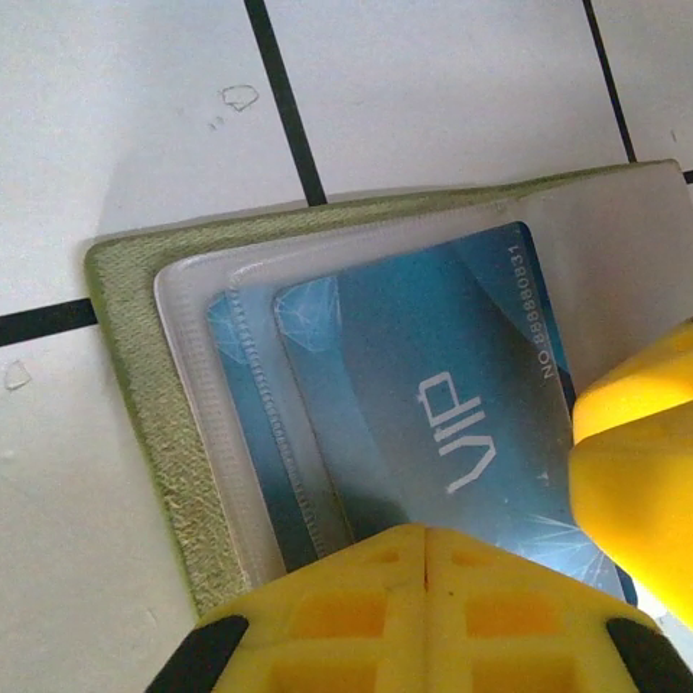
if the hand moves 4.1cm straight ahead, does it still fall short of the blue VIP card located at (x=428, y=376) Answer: no
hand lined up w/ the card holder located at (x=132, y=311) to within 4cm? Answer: no
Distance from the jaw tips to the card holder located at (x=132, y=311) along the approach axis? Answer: roughly 8mm
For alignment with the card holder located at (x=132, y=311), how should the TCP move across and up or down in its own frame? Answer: left 42mm / up 40mm
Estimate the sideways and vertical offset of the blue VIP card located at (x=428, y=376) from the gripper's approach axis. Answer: right 2mm / up 24mm
